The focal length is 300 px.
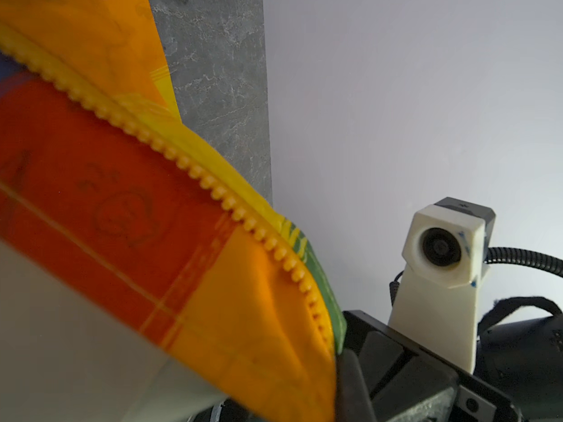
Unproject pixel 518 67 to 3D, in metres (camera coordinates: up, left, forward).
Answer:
(0.221, -0.389, 0.442)

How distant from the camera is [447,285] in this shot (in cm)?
12.6

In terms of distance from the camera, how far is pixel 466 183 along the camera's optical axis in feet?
1.719

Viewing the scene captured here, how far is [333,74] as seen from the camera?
0.519 m

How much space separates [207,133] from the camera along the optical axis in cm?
35.5

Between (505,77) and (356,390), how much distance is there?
22.70 inches

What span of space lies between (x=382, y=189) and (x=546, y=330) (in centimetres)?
43.0

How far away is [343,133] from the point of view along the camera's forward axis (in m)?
0.552

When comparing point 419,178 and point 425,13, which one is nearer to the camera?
point 425,13

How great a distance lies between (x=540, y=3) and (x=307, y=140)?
1.383ft

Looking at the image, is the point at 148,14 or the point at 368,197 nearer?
the point at 148,14

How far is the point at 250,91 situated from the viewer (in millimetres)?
457

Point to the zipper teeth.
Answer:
[185,163]

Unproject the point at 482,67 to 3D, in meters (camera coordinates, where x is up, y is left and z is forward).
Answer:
(0.224, -0.337, 0.457)

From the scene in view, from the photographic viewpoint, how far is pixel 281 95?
545 millimetres

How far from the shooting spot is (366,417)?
6.4 cm

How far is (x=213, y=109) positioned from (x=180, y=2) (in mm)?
102

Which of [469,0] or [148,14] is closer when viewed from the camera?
[148,14]
